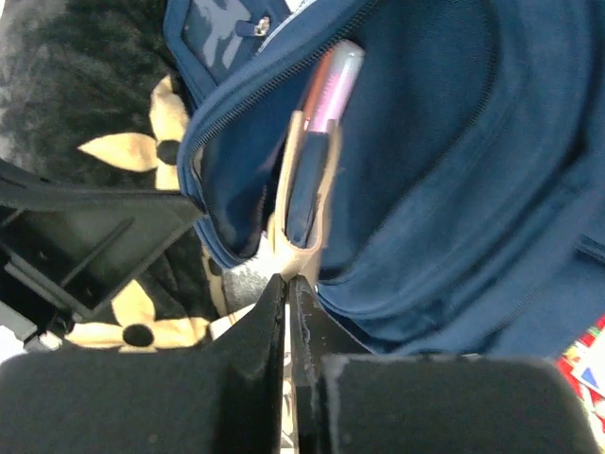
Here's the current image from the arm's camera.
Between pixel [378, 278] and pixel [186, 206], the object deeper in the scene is pixel [378, 278].
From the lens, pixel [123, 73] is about 399mm away.
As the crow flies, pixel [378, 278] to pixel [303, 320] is 184mm.
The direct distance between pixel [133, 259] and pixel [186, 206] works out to 42mm.
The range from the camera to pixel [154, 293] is 444mm.
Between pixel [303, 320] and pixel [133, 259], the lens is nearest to pixel [303, 320].
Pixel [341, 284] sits 299mm from the camera.
